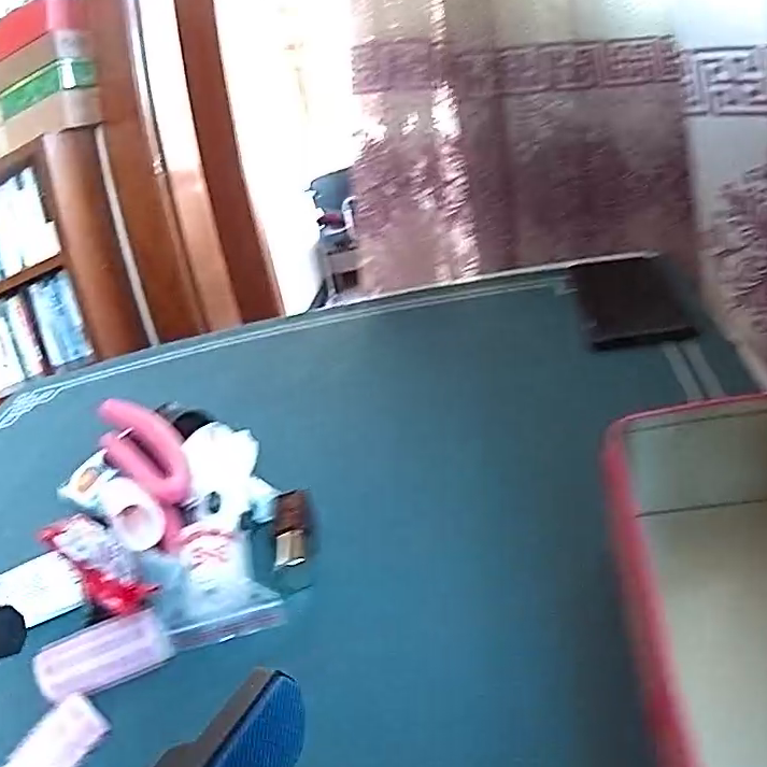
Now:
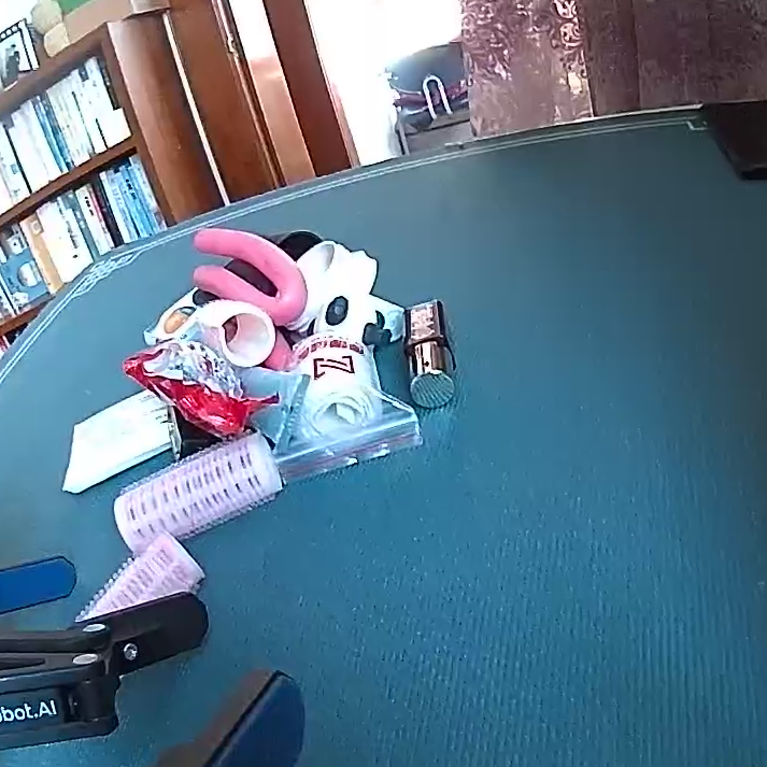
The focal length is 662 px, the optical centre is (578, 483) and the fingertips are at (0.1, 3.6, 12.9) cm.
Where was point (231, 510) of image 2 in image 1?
[129, 673]
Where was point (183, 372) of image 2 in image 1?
[88, 554]
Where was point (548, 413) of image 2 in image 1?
[389, 599]
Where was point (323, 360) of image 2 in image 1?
[202, 549]
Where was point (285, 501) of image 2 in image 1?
[173, 668]
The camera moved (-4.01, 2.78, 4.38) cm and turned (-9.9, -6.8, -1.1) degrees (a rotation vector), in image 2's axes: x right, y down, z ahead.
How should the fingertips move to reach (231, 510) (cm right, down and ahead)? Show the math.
In image 1: (129, 673)
Lens distortion: too large to triangulate
Depth ≈ 23.7 cm
Right of the camera ≈ -13.8 cm
Down from the camera ≈ 1.1 cm
Offset = (right, down, depth) - fingertips = (-13.8, 1.1, 23.7) - (0.1, 3.6, 12.9) = (-13.9, -2.5, 10.8) cm
If I closed now, would that point be between the fingertips? no
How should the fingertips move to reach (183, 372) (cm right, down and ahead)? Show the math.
In image 1: (88, 554)
Lens distortion: too large to triangulate
Depth ≈ 22.1 cm
Right of the camera ≈ -15.4 cm
Down from the camera ≈ -4.3 cm
Offset = (right, down, depth) - fingertips = (-15.4, -4.3, 22.1) - (0.1, 3.6, 12.9) = (-15.5, -7.9, 9.2) cm
If I closed now, would that point be between the fingertips? no
